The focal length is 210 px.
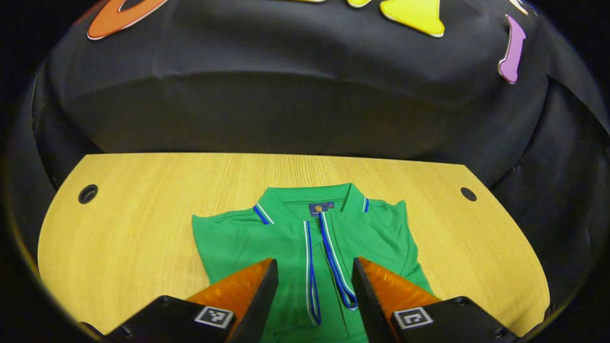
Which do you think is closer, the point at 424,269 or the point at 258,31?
the point at 424,269

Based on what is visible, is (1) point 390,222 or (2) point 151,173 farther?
(2) point 151,173

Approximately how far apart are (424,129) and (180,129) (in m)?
0.504

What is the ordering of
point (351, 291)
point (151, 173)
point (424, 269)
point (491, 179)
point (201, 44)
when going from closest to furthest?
point (351, 291) → point (424, 269) → point (201, 44) → point (151, 173) → point (491, 179)

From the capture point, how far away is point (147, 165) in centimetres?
31.3

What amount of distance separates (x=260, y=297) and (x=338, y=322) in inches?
4.83

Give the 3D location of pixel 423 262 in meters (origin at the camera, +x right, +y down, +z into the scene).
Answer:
(0.155, 0.136, 0.214)

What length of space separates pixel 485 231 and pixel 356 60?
43.3 cm

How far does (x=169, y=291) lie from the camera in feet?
0.470

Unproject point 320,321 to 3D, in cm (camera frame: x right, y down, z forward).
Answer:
(1.2, 16.8, 15.1)

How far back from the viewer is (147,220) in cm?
21.7

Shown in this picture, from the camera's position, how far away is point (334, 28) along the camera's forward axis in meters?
0.249

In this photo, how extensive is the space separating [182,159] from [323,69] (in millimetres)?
313

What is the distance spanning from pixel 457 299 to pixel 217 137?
1.329ft

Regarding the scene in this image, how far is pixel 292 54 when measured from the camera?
0.274 m

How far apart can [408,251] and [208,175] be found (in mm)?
334

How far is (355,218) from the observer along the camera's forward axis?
272mm

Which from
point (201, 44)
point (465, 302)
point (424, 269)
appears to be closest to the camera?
point (465, 302)

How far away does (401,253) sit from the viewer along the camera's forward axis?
0.219m

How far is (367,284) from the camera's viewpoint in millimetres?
100

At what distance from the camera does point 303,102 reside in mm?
335

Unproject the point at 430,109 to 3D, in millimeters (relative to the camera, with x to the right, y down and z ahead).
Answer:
(264, -156, 360)

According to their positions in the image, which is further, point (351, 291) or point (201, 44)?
point (201, 44)
